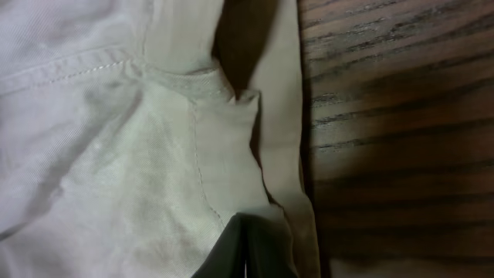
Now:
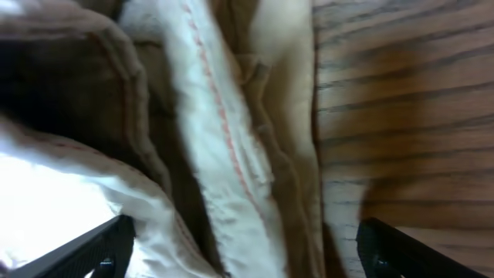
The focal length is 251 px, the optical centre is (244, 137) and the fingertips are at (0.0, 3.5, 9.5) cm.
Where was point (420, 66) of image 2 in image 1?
[436, 96]
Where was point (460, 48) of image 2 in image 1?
[481, 74]
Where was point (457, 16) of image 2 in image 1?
[471, 40]
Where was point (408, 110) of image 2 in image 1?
[428, 144]
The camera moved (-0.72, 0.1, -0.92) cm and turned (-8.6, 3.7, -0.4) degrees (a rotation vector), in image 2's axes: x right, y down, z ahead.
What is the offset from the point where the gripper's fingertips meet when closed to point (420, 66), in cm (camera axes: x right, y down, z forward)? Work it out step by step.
In image 1: (436, 96)
Lens distortion: small
With the camera's turn undone = (436, 96) rotated by (8.6, -3.7, 0.4) degrees = (418, 60)
Shift in y = 60 - 66 = -6 px, too small to triangulate
Estimated depth ≈ 8.2 cm
Right of the camera = (x - centre x) · depth / focal length = (420 - 244) · 8.2 / 251 = 5.7 cm
Down from the camera = (y - centre y) · depth / focal length = (66 - 137) · 8.2 / 251 = -2.3 cm
Offset = (right, down, depth) - fingertips = (5.7, -2.3, 8.2) - (0.0, 3.5, 9.5) = (5.7, -5.8, -1.3) cm
Between the fingers? no
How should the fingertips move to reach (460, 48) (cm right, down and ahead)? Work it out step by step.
In image 1: (481, 74)
Lens distortion: small
With the camera's turn undone = (481, 74) rotated by (8.6, -3.7, 0.4) degrees = (463, 39)
Shift in y = 39 - 48 = -9 px, too small to triangulate
Estimated depth ≈ 7.8 cm
Right of the camera = (x - centre x) · depth / focal length = (460 - 244) · 7.8 / 251 = 6.7 cm
Down from the camera = (y - centre y) · depth / focal length = (48 - 137) · 7.8 / 251 = -2.8 cm
Offset = (right, down, depth) - fingertips = (6.7, -2.8, 7.8) - (0.0, 3.5, 9.5) = (6.7, -6.3, -1.7) cm
Between the fingers? no
